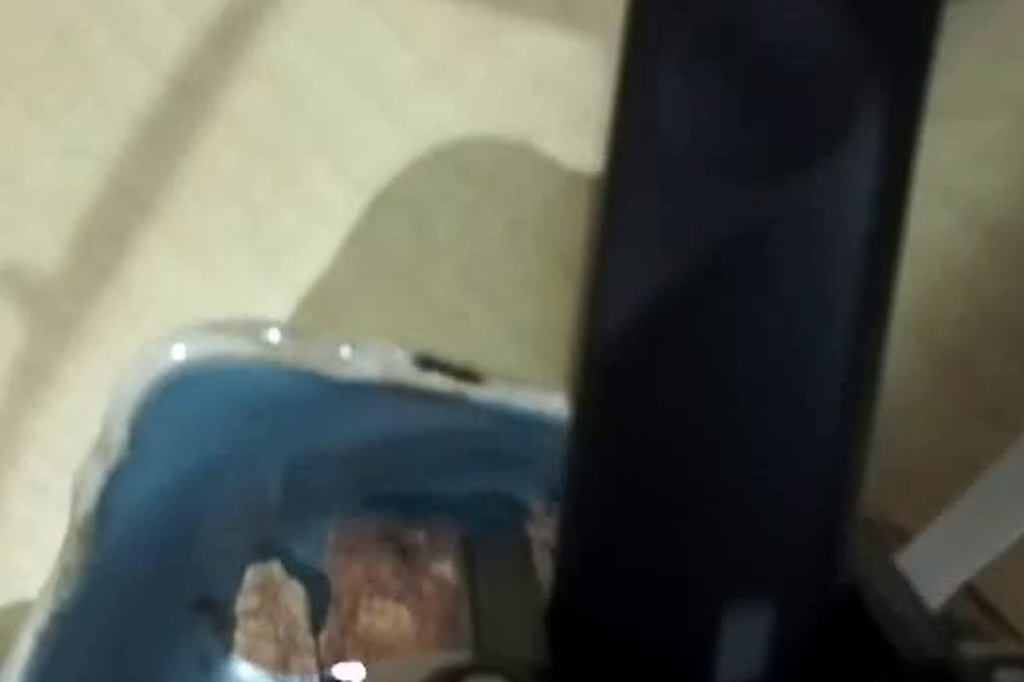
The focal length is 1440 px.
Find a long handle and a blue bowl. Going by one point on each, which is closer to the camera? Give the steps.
Long handle: at (769, 173), depth: about 13.2 cm
Blue bowl: at (150, 565), depth: about 22.5 cm
Depths: 13.2 < 22.5
Answer: long handle
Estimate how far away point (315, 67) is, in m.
0.22
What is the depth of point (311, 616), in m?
0.23
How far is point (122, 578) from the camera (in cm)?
22.3
